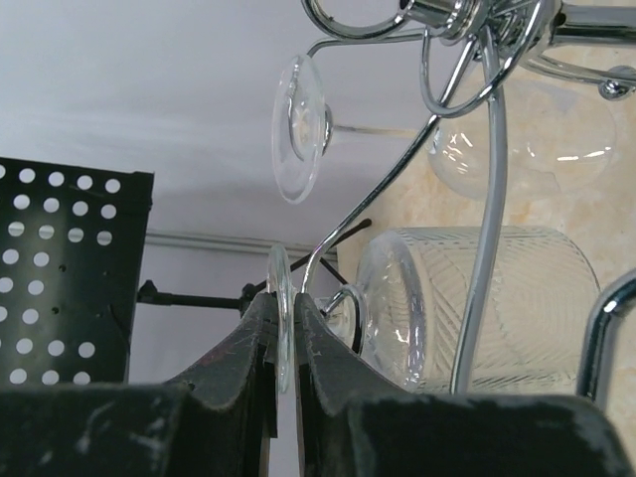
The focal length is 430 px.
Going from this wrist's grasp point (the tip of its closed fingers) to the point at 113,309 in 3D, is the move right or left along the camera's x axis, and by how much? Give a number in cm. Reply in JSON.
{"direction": "left", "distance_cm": 29.8}

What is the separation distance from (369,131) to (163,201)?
1.490 feet

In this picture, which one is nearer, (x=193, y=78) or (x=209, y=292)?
(x=193, y=78)

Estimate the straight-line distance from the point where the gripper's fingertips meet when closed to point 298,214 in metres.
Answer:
0.832

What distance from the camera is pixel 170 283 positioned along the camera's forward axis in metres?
0.966

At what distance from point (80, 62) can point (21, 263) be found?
1.016 ft

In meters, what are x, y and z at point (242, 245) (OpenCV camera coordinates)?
(-0.185, 0.018, 1.046)

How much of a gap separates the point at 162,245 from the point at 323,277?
15.84 inches

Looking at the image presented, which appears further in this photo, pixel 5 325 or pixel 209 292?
pixel 209 292

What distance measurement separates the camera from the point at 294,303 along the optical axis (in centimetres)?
12.9

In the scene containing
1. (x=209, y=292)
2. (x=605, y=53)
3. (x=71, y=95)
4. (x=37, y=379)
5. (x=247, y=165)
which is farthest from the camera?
(x=209, y=292)

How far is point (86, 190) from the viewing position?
66.1 cm

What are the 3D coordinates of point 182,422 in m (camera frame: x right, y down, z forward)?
(-0.010, 0.014, 0.032)

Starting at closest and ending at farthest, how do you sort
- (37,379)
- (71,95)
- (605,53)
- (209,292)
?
(605,53) → (37,379) → (71,95) → (209,292)

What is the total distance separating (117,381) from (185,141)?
0.408 m

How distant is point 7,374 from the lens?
58.4cm

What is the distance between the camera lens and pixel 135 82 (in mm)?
632

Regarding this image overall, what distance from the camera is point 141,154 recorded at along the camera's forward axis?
0.767 meters

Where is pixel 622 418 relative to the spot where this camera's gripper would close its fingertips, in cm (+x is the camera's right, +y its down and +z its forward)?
(27.8, 13.7, 23.6)

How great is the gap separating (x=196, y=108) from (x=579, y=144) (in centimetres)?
53.2

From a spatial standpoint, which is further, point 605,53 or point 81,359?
point 81,359

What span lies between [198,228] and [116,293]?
14.96 inches

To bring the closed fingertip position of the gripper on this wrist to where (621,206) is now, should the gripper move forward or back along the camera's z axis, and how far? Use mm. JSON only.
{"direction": "forward", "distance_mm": 260}

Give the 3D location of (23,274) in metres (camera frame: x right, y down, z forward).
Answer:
(-0.441, 0.054, 0.616)

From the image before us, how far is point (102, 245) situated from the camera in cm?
64.9

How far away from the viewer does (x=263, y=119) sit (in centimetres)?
71.7

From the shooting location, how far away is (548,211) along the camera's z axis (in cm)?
48.8
